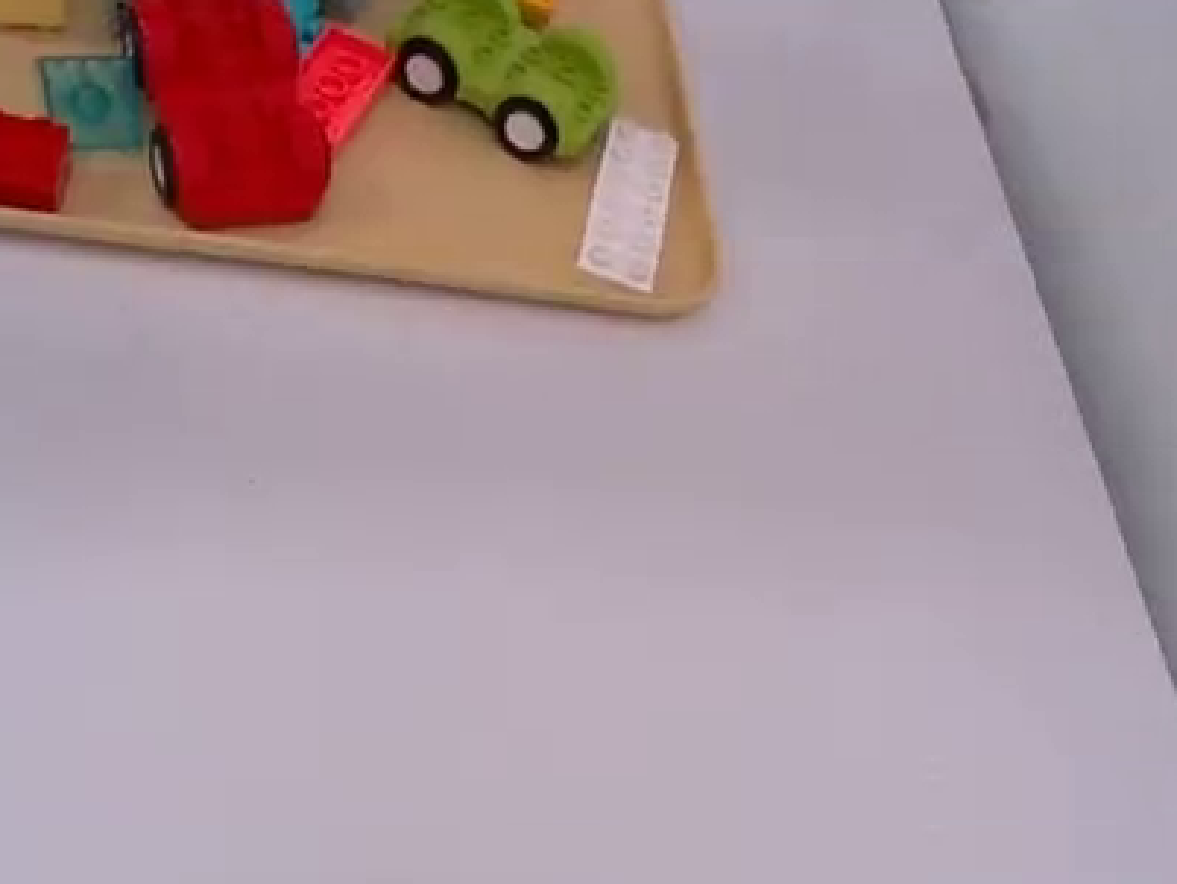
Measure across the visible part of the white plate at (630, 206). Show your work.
Actual span ≈ 3.1 cm
Edge pixels: (593, 196), (665, 212)
Span in the image = √((665 − 593)² + (212 − 196)²) = 74 px
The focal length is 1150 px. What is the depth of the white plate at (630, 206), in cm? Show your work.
Distance from the camera = focal length × actual span ÷ span in the image = 1150 × 3.1 ÷ 74 = 48.2 cm
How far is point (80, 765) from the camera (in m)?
0.32
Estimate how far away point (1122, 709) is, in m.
0.43
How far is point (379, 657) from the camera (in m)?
0.36
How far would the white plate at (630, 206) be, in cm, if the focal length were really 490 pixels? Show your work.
Distance from the camera = focal length × actual span ÷ span in the image = 490 × 3.1 ÷ 74 = 20.5 cm
